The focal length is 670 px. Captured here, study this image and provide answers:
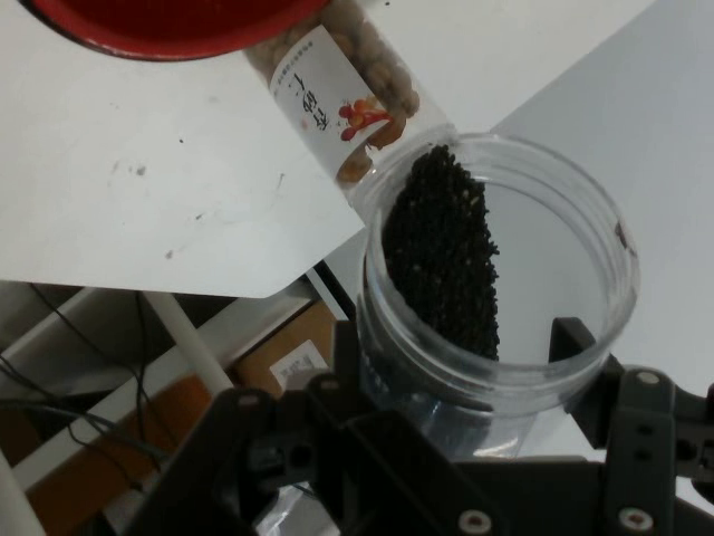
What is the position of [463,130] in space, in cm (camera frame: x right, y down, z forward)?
(10.8, -14.0, 69.2)

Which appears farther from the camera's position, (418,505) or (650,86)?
(650,86)

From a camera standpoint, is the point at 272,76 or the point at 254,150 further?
the point at 254,150

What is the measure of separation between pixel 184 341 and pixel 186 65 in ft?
2.913

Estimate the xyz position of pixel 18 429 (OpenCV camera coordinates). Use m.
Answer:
(-0.820, 0.393, 1.644)

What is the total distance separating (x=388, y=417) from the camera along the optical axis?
0.119m

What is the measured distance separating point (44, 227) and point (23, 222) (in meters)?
0.016

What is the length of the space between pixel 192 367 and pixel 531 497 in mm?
1110

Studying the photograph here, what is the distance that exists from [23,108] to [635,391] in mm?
274

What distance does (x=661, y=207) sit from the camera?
0.784 m

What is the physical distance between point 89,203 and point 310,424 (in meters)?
0.303

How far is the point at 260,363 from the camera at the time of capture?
1.323 m

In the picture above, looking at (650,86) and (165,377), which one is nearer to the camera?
(650,86)

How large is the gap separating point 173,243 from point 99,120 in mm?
179

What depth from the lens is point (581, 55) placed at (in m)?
0.721

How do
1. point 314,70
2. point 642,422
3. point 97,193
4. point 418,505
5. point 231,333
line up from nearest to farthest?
point 418,505, point 642,422, point 314,70, point 97,193, point 231,333

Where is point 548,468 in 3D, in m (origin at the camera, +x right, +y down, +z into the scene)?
(0.032, 0.034, 0.115)

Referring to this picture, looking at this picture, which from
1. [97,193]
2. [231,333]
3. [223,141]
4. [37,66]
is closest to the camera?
[37,66]

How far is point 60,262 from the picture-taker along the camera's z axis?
0.429m

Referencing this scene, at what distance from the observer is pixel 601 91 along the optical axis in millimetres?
799

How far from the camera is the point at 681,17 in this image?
2.523 ft

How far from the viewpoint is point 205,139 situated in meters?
0.408

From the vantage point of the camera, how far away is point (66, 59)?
28.9 centimetres
